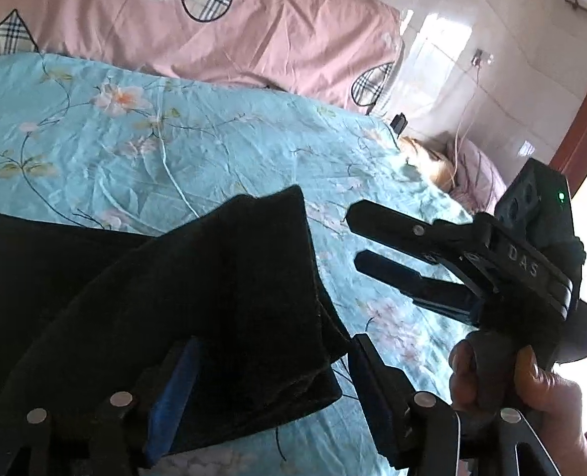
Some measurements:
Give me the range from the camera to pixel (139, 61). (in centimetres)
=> 48.0cm
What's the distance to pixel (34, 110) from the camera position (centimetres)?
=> 31.0cm
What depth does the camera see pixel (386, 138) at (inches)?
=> 30.2in
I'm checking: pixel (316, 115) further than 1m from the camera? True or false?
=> false
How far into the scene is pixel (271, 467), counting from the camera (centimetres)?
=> 14.0cm
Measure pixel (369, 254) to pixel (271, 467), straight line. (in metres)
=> 0.167m
